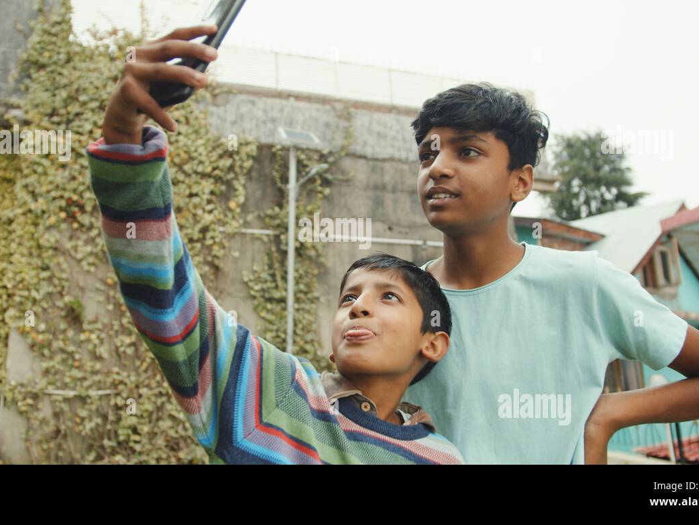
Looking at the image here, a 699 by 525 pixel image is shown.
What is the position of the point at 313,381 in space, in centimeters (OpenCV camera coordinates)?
(-8, 26, 126)

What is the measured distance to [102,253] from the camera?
538 cm

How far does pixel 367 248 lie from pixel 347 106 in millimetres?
1968

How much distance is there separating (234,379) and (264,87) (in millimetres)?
6924

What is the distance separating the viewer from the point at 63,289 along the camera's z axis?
5.19 metres

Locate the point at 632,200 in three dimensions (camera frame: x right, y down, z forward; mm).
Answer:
(12890, -2838, 26340)

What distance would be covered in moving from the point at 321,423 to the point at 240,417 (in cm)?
18

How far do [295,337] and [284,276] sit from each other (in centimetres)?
67

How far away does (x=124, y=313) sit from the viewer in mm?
5388

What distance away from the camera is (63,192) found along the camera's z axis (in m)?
5.28

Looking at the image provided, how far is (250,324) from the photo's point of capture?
19.3 feet

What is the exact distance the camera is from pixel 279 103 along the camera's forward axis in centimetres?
725

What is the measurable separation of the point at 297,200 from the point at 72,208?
7.55 feet

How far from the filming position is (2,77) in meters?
5.43

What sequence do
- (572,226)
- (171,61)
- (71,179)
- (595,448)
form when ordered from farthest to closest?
(572,226) > (71,179) > (595,448) > (171,61)

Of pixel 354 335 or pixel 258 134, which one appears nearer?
pixel 354 335

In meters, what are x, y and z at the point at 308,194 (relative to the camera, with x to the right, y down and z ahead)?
(-0.46, -0.78, 6.47)

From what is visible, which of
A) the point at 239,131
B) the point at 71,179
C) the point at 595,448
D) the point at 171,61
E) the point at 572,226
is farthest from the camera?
the point at 572,226

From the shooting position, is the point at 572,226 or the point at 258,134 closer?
the point at 258,134

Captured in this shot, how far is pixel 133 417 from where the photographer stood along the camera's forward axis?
515cm

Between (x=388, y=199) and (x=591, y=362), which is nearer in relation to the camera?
(x=591, y=362)

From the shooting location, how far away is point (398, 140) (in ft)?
25.0

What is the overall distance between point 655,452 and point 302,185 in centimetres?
581
